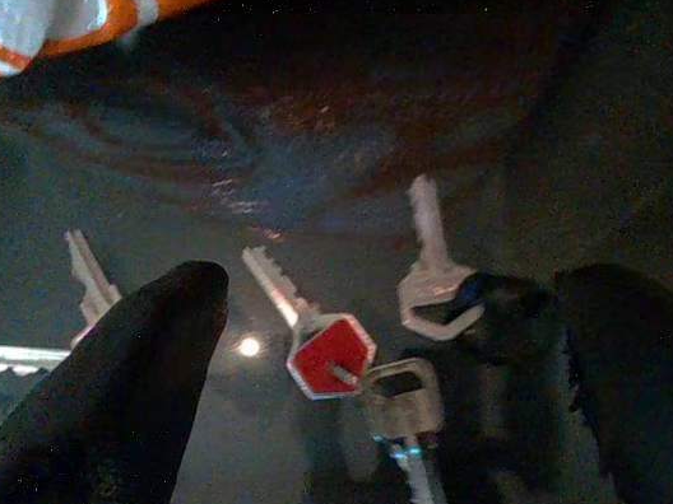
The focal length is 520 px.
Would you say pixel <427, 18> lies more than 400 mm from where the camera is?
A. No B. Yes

A

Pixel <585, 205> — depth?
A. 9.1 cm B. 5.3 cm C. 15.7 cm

C

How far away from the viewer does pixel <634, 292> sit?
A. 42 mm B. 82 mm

B

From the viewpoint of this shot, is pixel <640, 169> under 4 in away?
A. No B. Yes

A

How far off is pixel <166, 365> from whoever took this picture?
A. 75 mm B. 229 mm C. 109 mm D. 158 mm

A

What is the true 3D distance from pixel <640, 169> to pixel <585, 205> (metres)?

0.020 m

